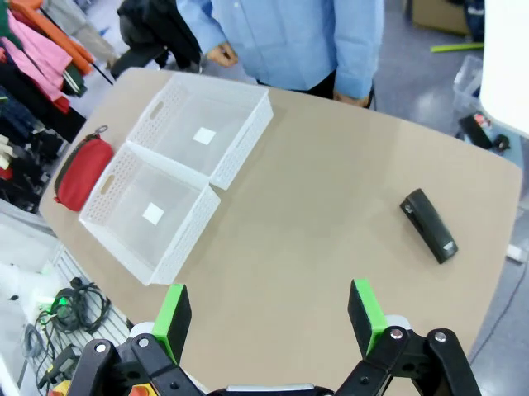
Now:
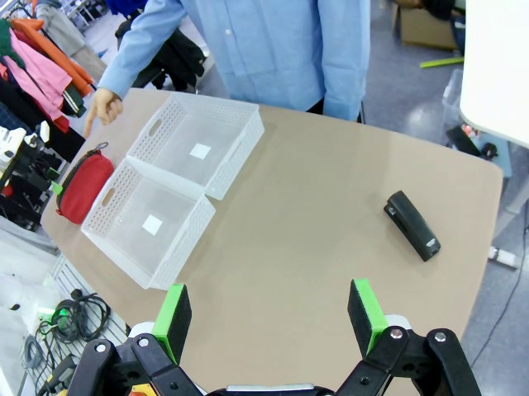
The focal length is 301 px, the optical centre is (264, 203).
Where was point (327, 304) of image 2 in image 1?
[338, 306]
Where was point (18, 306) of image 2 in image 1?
[17, 297]
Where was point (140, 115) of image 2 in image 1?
[141, 97]
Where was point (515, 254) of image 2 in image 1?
[521, 248]
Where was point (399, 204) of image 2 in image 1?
[417, 202]
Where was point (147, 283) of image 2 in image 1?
[148, 279]
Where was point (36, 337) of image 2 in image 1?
[36, 327]
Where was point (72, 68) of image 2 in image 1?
[72, 48]
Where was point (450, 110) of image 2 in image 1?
[461, 97]
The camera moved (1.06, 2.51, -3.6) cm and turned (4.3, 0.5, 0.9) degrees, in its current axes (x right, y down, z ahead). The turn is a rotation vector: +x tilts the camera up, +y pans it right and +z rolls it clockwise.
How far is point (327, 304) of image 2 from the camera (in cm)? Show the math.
Match in image 1: (338, 306)
Lens distortion: too large to triangulate
Estimated depth ≈ 45.9 cm
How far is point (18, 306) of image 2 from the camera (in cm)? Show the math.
Match in image 1: (17, 297)
Lens distortion: too large to triangulate
Estimated depth ≈ 66.7 cm
